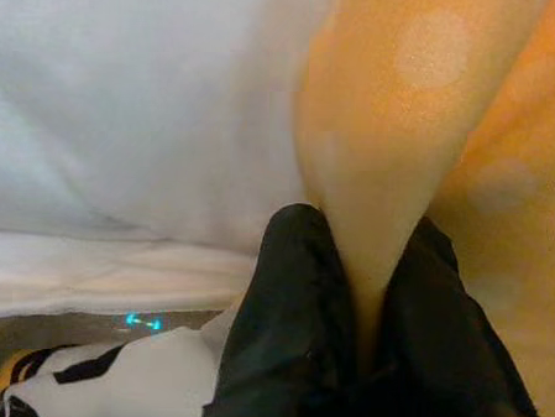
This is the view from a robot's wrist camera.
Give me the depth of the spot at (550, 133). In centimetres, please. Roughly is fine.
8 cm from the camera.
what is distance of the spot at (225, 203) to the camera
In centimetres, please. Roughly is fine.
11 cm or so.
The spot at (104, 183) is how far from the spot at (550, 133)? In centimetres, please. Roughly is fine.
~10 cm
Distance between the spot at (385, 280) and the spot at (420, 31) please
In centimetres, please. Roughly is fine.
3 cm or so.
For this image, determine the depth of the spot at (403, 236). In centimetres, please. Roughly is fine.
Looks like 6 cm.
